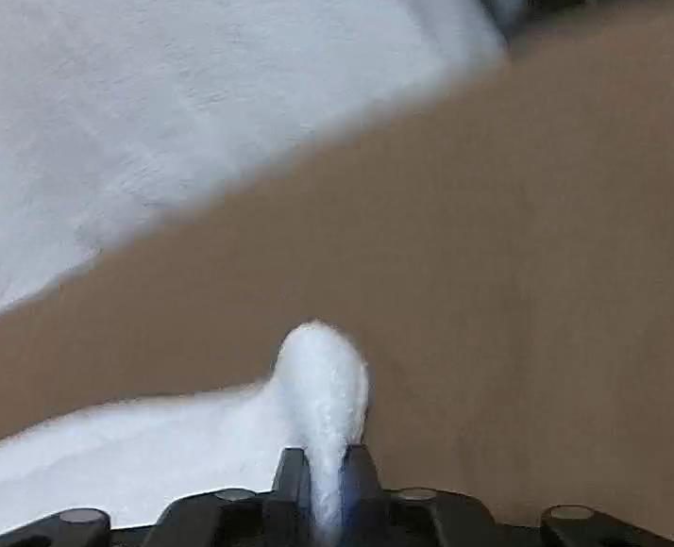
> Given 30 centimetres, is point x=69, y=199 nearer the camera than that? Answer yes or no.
no
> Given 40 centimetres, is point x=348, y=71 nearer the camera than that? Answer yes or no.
no
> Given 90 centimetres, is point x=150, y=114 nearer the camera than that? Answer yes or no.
yes
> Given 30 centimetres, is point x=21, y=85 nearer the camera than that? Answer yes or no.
no
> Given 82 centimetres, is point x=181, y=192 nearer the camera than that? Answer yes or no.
yes
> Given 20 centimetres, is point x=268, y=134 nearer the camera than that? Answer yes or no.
no
